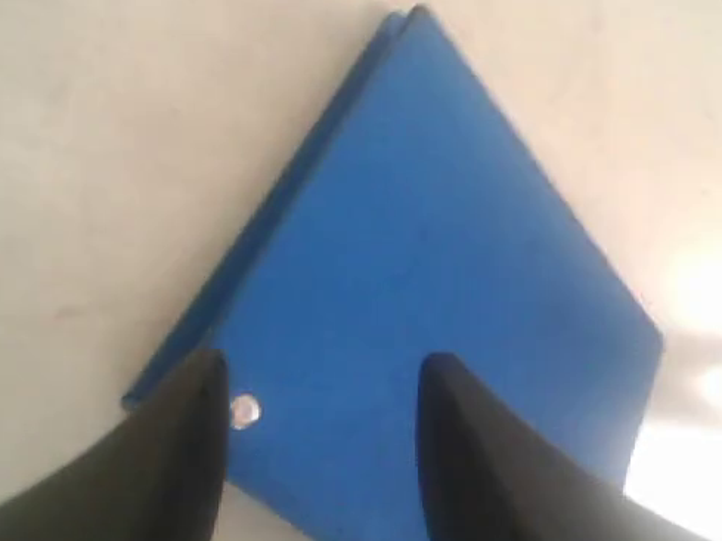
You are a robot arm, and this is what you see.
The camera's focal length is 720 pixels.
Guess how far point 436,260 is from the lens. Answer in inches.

Its depth is about 9.5 inches.

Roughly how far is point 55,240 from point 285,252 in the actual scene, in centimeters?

That's roughly 5.9 centimeters.

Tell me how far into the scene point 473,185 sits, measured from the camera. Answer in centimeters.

Depth: 25.6 centimeters.

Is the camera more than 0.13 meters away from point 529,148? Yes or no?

yes

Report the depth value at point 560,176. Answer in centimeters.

Depth: 30.4 centimeters.

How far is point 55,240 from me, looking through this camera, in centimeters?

17.1 centimeters, roughly.

